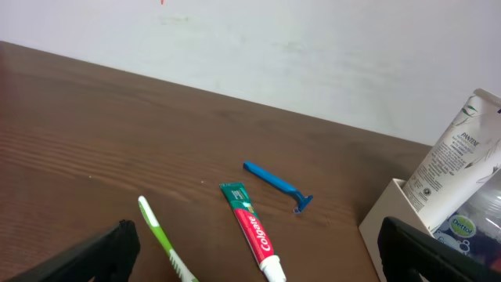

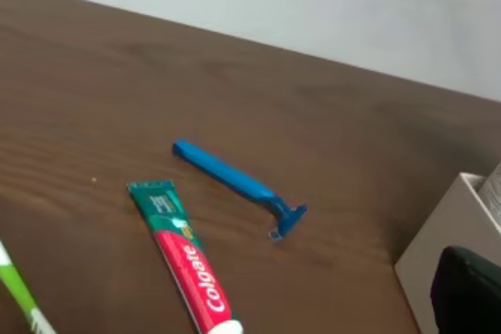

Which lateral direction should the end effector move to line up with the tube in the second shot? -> left
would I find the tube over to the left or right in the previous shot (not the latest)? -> right
